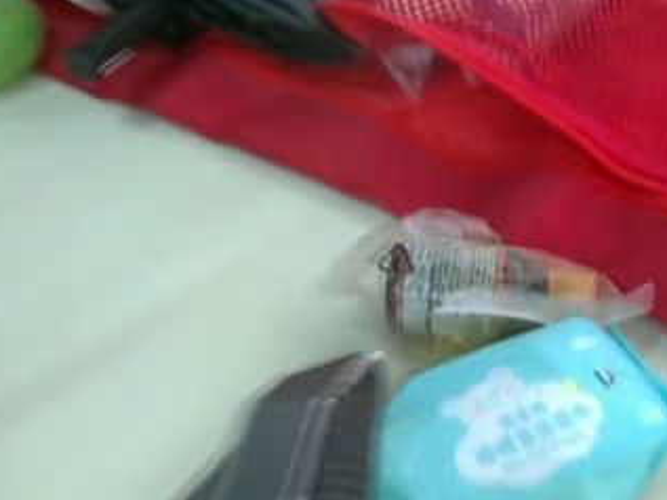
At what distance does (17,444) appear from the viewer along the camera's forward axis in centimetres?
24.0

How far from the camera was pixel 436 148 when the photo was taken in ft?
0.952

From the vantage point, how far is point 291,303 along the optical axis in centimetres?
26.2

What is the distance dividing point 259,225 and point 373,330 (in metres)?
0.062

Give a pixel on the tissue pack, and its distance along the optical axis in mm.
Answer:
(522, 442), 195 mm

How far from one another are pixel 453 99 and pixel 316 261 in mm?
81

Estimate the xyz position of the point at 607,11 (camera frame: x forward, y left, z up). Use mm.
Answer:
(325, -109, 95)

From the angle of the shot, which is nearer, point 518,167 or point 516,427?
point 516,427

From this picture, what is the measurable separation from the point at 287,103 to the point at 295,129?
0.013m

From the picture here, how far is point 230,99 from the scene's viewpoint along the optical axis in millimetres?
330

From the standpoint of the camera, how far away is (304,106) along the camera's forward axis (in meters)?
0.319

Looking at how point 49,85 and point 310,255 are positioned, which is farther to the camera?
point 49,85

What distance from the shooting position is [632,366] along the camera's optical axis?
0.213 metres

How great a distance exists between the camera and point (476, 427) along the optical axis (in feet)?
0.657

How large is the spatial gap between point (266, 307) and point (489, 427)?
0.090 metres

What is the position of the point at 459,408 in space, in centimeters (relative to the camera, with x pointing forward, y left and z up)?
(20.5, -3.2, -4.0)

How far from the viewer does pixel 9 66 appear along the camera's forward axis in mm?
361
